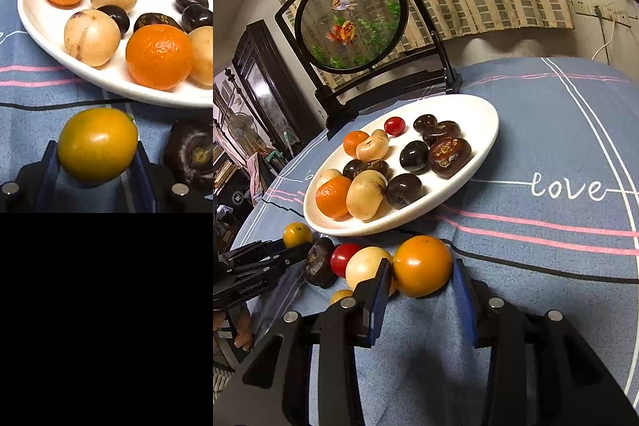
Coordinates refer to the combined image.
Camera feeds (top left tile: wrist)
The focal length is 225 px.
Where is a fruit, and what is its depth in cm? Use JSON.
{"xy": [97, 144], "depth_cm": 9.5}
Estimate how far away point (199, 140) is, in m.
0.12
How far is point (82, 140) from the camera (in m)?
0.10
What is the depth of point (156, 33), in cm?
13.4
